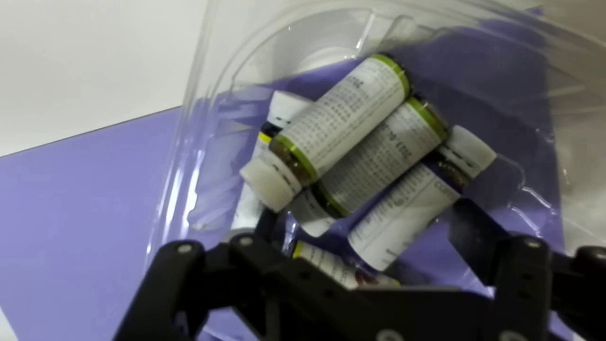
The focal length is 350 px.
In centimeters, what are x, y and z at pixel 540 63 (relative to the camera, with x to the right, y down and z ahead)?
(10.5, -4.9, 15.5)

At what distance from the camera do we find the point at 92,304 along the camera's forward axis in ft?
0.699

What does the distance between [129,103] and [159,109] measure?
16 mm

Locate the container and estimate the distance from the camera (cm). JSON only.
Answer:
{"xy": [193, 189], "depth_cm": 18.6}

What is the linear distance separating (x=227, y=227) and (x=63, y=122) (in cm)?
10.2

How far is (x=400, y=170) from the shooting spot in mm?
147

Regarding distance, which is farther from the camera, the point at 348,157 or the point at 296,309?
the point at 348,157

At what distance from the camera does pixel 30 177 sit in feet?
0.634

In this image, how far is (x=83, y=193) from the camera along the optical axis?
0.193 m

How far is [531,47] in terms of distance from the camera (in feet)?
0.505

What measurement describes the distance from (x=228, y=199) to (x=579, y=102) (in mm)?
174

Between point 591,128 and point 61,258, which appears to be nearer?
point 591,128

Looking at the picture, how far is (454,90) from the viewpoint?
0.529 ft

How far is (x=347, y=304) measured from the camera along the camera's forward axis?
0.080 meters

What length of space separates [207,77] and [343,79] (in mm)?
68

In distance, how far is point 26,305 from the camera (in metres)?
0.218

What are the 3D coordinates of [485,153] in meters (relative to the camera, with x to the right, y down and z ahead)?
(0.075, -0.008, 0.145)

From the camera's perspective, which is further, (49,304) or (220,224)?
(49,304)
